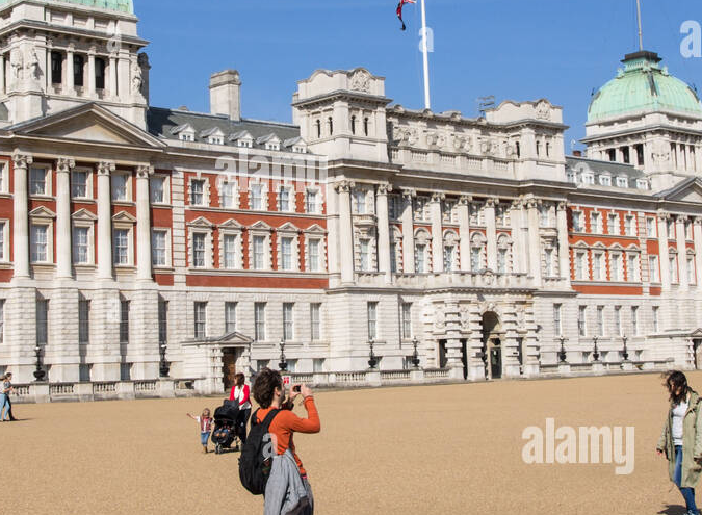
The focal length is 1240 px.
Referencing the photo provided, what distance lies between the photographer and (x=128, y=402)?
53708 mm

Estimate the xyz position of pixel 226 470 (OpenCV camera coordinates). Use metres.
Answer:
(-2.49, 4.24, 24.69)

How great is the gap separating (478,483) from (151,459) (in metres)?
8.37

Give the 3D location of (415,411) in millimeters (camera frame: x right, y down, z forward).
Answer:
(2211, 5311, 43233)

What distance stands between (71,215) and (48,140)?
400cm

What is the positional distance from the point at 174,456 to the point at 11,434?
31.4 ft

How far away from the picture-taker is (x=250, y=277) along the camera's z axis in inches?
2776

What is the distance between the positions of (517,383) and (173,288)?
20.1 meters

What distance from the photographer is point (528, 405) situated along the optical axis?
45254 millimetres

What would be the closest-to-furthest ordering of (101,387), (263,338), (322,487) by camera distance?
1. (322,487)
2. (101,387)
3. (263,338)

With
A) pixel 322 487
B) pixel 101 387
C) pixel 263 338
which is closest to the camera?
pixel 322 487

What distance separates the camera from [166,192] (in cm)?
6693

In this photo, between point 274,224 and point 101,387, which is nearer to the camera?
point 101,387

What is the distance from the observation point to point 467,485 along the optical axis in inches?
848

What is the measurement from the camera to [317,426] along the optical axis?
13.3 metres

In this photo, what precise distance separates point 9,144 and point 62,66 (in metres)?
5.91

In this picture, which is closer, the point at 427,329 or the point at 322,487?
the point at 322,487

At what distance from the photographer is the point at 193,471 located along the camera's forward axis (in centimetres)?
2449

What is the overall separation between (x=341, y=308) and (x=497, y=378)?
12180 millimetres

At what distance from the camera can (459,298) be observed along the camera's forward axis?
254 ft

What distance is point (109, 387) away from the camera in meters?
56.0

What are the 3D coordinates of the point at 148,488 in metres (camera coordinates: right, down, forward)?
(-3.56, 4.05, 21.71)
